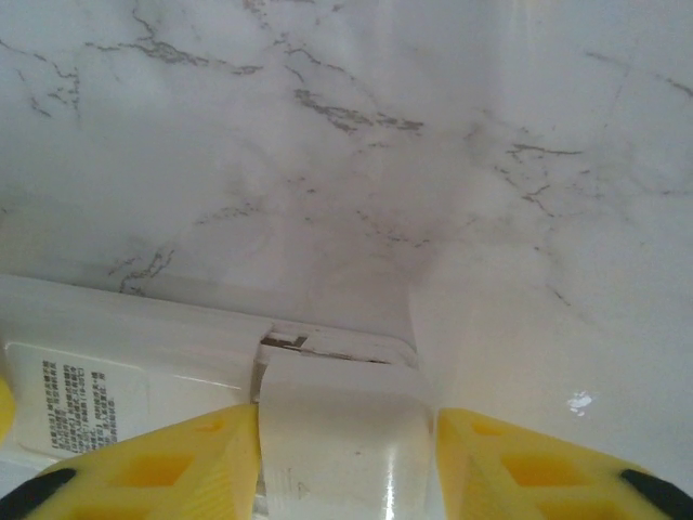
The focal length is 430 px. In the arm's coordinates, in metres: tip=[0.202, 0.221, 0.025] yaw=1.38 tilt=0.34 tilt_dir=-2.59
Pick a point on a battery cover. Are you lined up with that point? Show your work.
Battery cover: at (341, 395)
Where the gripper would land: (349, 428)
Gap right in the picture ≈ 0.000 m
Gap up in the picture ≈ 0.010 m
Picture right, in the arm's axes = (cos(yaw), sin(yaw)) = (cos(1.38), sin(1.38)) = (0.190, 0.982)
Picture up, in the arm's axes = (-sin(yaw), cos(yaw)) = (-0.982, 0.190)
Move = gap right × picture right + gap up × picture up = 0.000 × (0.190, 0.982) + 0.010 × (-0.982, 0.190) = (-0.010, 0.002) m
New position = tip + move = (0.202, 0.221) + (-0.010, 0.002) = (0.192, 0.223) m
Distance to move = √((-0.010)² + 0.002²) = 0.010 m
Lined up (within 0.02 m)? 0.010 < 0.02, so yes
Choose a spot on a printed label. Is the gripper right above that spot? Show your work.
Printed label: at (76, 392)
Where the gripper would land: (349, 428)
Gap right in the picture ≈ -0.070 m
Gap up in the picture ≈ 0.002 m
Picture right, in the arm's axes = (cos(yaw), sin(yaw)) = (cos(1.38), sin(1.38)) = (0.190, 0.982)
Picture up, in the arm's axes = (-sin(yaw), cos(yaw)) = (-0.982, 0.190)
Move = gap right × picture right + gap up × picture up = -0.070 × (0.190, 0.982) + 0.002 × (-0.982, 0.190) = (-0.015, -0.068) m
New position = tip + move = (0.202, 0.221) + (-0.015, -0.068) = (0.187, 0.153) m
Distance to move = √((-0.015)² + (-0.068)²) = 0.070 m
Lined up (within 0.02 m)? 0.070 ≥ 0.02, so no
